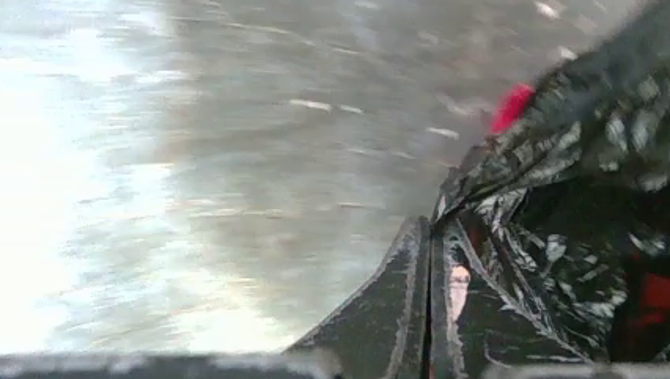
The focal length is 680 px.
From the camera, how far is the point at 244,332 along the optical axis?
0.918 feet

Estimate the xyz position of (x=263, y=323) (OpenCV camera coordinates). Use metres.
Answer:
(-0.027, 0.053, 0.282)

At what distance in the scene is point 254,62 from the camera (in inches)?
10.24

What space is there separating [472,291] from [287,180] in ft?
0.59

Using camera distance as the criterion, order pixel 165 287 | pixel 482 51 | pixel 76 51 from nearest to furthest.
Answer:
pixel 76 51
pixel 165 287
pixel 482 51

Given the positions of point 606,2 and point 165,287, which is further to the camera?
point 606,2

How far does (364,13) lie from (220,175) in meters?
0.08

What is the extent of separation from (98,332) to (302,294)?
0.247 feet

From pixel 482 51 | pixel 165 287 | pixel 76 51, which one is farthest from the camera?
pixel 482 51

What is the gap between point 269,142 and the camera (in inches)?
10.57

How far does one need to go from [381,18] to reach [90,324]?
15.7 cm

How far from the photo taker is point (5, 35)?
233 mm

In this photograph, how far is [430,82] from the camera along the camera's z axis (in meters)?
0.29

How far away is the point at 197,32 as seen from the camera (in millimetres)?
252

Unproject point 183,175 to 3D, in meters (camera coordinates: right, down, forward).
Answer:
(-0.054, -0.006, 0.260)

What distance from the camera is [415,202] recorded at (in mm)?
294

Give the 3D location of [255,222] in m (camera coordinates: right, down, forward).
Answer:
(-0.030, 0.012, 0.273)

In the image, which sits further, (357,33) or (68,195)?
(357,33)

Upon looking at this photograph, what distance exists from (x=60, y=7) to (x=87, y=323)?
4.33 inches

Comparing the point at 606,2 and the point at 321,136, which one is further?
the point at 606,2

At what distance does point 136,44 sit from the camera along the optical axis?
246 mm

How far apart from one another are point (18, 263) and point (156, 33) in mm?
90

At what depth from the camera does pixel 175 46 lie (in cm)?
25.0
